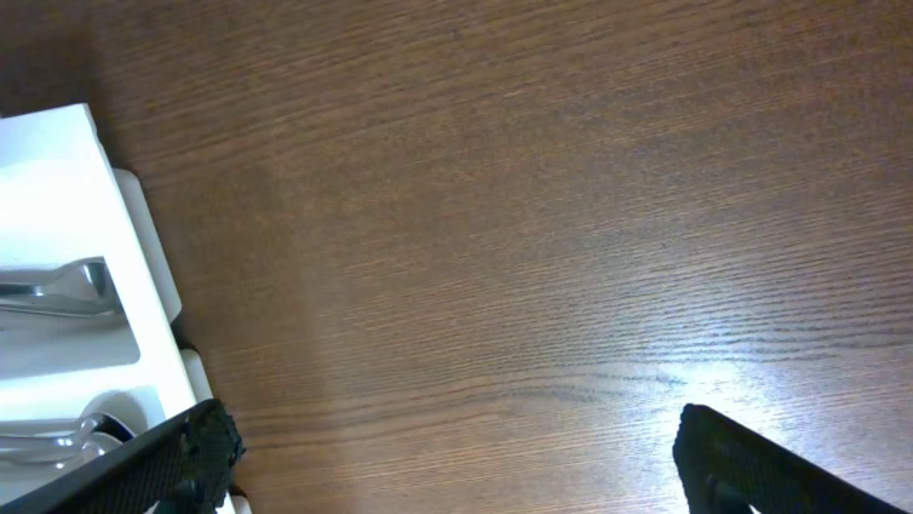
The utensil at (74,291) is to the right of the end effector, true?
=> no
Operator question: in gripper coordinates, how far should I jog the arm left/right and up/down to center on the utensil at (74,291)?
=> left by 0.214 m and down by 0.055 m
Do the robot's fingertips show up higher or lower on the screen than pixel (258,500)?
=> higher
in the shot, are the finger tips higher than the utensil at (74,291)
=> no
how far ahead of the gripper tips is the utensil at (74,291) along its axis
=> 0.153 m
